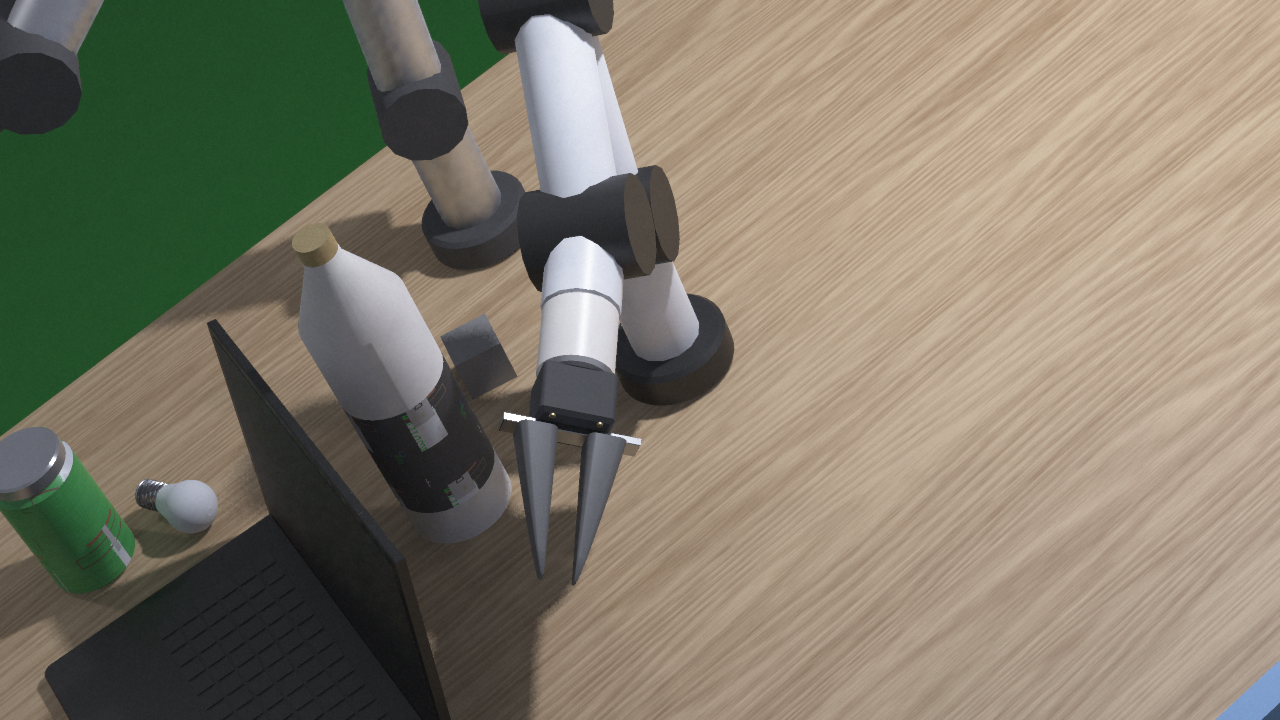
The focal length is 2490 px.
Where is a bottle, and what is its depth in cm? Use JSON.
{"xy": [398, 391], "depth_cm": 188.8}
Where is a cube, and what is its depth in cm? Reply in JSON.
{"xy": [478, 356], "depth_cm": 209.0}
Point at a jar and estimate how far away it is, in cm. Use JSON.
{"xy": [61, 511], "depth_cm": 203.2}
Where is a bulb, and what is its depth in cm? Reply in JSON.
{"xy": [180, 503], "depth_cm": 208.2}
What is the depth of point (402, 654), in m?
1.83
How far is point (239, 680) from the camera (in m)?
1.97
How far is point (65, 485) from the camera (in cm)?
202.7
